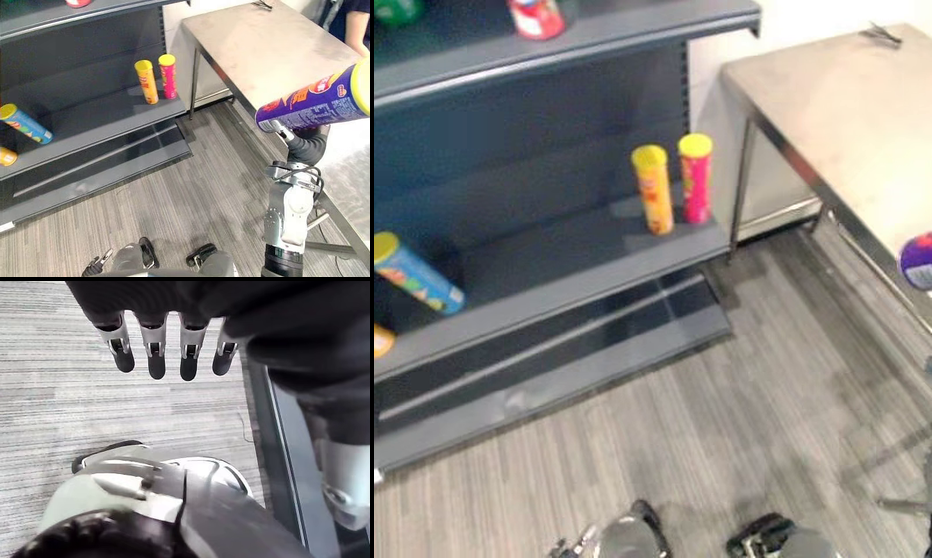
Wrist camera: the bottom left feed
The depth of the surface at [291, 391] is 8 centimetres.
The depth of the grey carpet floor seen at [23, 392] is 53 centimetres.
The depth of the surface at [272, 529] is 11 centimetres.
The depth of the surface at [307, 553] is 11 centimetres.
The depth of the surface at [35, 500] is 49 centimetres.
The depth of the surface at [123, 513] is 11 centimetres.
